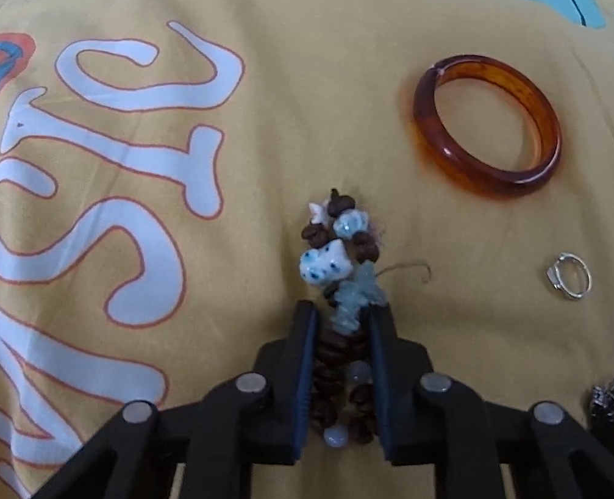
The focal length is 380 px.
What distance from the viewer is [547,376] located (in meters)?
0.102

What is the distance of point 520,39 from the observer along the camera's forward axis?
0.174m

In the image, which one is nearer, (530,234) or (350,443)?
(350,443)

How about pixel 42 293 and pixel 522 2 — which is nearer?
pixel 42 293

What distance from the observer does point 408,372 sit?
8.4 centimetres

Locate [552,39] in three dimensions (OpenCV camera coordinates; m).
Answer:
(0.160, -0.136, 0.179)

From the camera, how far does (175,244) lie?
0.118m

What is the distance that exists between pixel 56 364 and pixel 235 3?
0.636 ft

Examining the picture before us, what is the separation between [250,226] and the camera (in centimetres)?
12.3

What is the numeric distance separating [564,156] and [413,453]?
0.490 feet

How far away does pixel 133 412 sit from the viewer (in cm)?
7.2

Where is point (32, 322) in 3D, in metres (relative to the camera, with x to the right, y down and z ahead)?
(-0.091, 0.026, 0.098)

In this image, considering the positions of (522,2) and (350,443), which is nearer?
(350,443)

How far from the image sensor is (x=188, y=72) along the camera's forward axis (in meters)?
0.149

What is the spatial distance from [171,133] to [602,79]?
0.832 ft

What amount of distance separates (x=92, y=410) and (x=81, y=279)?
4.3 cm

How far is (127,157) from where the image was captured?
0.130 meters

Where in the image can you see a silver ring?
[569,276]

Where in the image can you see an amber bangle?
[486,136]
